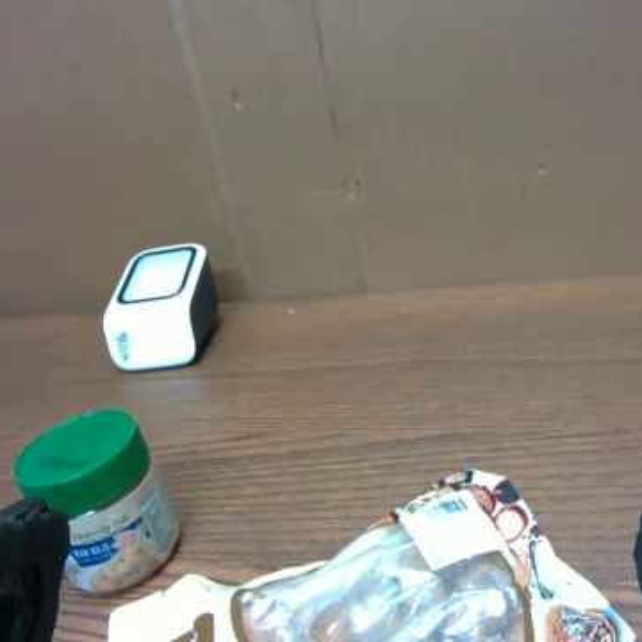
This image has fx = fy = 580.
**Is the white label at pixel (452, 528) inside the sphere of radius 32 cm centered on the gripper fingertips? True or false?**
True

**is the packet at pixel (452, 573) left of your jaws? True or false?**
False

